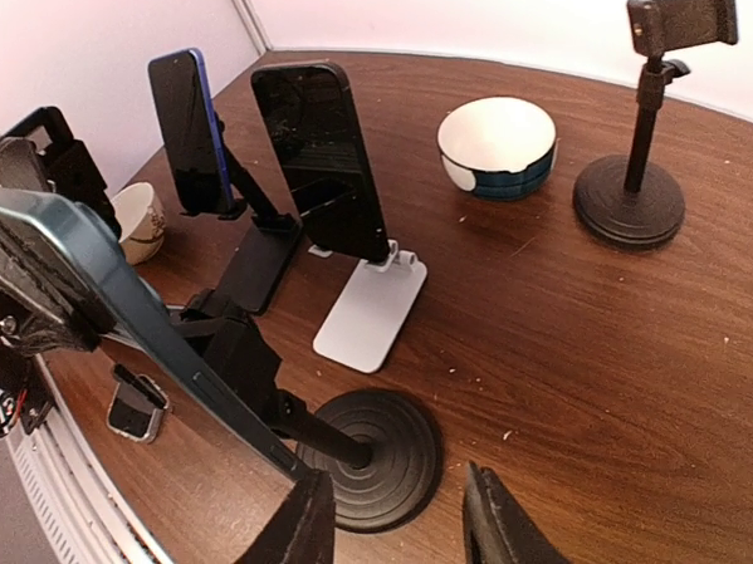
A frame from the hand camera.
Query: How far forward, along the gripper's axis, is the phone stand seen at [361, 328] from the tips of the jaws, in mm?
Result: Roughly 242 mm
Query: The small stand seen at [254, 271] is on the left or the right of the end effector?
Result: Left
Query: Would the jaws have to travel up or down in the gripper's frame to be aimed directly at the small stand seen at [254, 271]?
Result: Down
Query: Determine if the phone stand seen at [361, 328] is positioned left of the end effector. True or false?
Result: True
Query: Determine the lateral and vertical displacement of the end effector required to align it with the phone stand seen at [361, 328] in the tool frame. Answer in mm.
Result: 27 mm left, 110 mm down
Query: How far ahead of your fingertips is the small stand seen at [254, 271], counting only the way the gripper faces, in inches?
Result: Roughly 12.7 in
